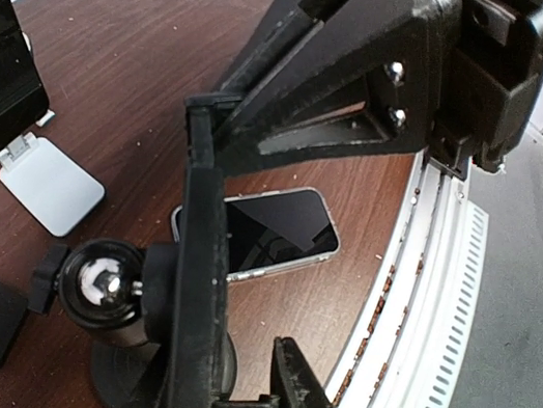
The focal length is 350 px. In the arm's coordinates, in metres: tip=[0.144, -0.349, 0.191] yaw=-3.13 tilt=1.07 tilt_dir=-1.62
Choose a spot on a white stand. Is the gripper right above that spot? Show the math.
White stand: pixel (47, 182)
Going straight down, the gripper lands at: (198, 382)
Error right in the image: about -0.158 m
Error up in the image: about 0.165 m
Image right, in the arm's axes = (cos(yaw), sin(yaw)) = (cos(-3.13), sin(-3.13)) = (-1.000, -0.012)
Image up, in the arm's axes = (-sin(yaw), cos(yaw)) = (0.012, -1.000)
Move = error right * image right + error up * image up = -0.158 * (-1.000, -0.012) + 0.165 * (0.012, -1.000) = (0.160, -0.163) m
New position = tip + move = (0.144, -0.349) + (0.160, -0.163) = (0.304, -0.512) m
Length of the move = sqrt(0.160^2 + (-0.163)^2) = 0.228 m
Lined up (within 0.02 m)? 0.228 >= 0.02, so no
